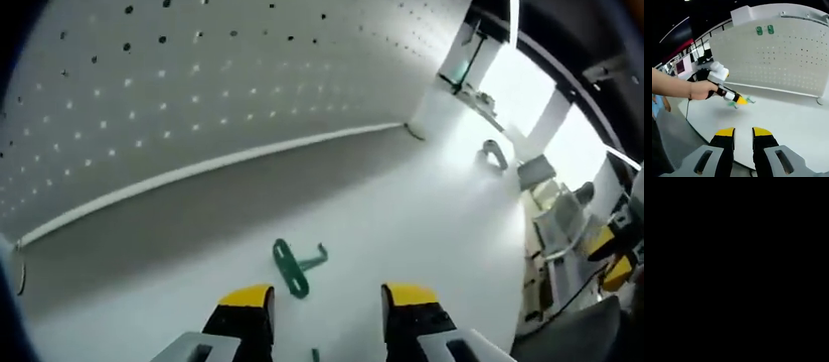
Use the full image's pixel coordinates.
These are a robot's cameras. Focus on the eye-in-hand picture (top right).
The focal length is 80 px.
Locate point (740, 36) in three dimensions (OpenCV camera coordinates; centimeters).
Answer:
(-0.1, -26.4, 33.5)

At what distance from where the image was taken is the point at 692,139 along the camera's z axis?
0.775 feet

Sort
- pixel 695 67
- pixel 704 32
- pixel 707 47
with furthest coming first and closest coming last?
pixel 707 47 > pixel 704 32 > pixel 695 67

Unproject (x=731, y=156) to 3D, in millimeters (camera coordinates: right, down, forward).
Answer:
(-8, 54, 45)

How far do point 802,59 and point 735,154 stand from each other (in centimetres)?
43.8

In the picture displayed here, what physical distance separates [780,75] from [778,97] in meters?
0.113

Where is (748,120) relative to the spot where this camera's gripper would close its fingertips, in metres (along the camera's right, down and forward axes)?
(0.014, 0.065, 0.158)

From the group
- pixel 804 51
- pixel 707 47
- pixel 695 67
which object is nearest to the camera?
pixel 804 51

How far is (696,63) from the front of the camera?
2.807 metres

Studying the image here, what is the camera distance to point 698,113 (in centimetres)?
36.9

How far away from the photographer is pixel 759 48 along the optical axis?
0.329 m

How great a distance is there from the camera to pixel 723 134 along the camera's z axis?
0.262 feet

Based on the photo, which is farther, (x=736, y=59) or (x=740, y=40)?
(x=736, y=59)

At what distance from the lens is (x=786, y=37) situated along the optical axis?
0.757 ft

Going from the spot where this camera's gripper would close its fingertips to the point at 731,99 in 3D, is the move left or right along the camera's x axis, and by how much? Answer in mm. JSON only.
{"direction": "left", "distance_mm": 47}

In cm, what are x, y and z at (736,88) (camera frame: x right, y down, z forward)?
(-2.7, 0.1, 50.2)

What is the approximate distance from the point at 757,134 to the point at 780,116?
23.4cm

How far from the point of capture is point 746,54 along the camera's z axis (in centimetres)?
38.2

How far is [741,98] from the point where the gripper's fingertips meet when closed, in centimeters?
16.9

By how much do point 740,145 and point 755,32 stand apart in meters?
0.455

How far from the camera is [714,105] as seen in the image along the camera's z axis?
408mm

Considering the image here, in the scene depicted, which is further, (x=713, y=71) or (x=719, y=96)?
(x=719, y=96)

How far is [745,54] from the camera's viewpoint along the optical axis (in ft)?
1.252

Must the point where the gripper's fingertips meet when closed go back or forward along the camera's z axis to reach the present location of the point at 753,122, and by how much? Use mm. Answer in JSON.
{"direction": "forward", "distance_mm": 144}

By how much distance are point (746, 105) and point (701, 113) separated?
244 mm

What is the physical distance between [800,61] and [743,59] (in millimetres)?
296

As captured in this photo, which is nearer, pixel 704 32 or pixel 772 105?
pixel 772 105
